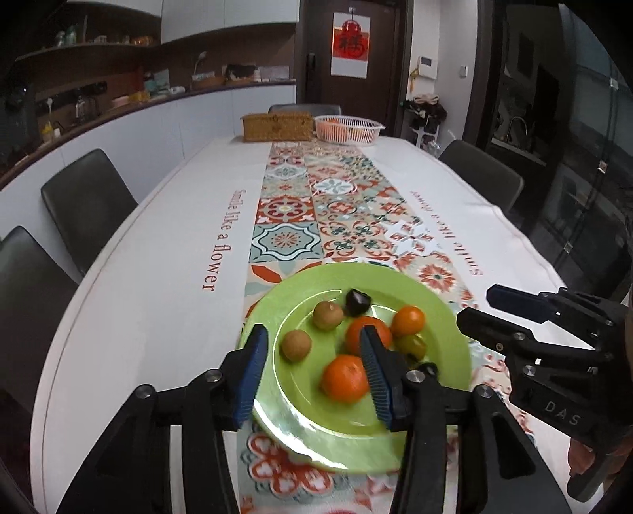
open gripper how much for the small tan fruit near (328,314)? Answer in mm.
29 mm.
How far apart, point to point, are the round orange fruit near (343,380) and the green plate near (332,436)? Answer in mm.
47 mm.
